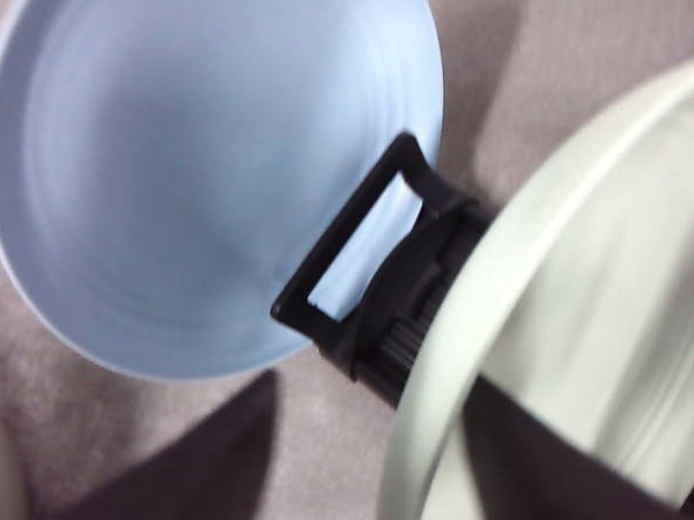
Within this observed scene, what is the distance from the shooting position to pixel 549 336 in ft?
0.500

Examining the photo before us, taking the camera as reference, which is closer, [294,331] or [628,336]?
[628,336]

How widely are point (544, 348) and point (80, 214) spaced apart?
16.2 cm

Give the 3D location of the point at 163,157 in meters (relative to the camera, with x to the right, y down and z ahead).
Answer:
(-0.071, -0.040, 0.207)

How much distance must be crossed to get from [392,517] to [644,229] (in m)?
0.120

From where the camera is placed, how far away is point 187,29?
0.192 meters

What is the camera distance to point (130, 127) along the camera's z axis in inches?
7.59

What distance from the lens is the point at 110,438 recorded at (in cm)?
32.6

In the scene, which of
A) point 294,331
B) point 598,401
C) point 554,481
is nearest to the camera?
point 554,481

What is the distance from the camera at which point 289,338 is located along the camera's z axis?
269 millimetres

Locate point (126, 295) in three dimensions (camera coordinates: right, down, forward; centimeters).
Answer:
(-8.7, 1.4, 21.0)

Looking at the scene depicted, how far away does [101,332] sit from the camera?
0.203 m

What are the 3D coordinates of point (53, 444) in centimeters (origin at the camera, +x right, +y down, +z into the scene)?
(-18.4, 11.6, 33.8)

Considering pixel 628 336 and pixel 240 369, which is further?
pixel 240 369

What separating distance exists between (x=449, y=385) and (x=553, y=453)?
20mm

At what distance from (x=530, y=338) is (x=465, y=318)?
0.192ft

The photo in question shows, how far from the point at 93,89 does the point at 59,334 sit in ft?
0.279

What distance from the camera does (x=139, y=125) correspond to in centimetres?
19.5

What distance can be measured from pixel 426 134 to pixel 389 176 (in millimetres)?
39

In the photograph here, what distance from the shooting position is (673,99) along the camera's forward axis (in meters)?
0.094

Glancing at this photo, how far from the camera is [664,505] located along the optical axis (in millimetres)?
69

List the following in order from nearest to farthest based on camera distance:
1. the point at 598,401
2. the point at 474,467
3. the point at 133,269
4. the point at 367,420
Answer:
the point at 474,467 < the point at 598,401 < the point at 133,269 < the point at 367,420

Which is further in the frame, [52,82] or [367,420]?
[367,420]
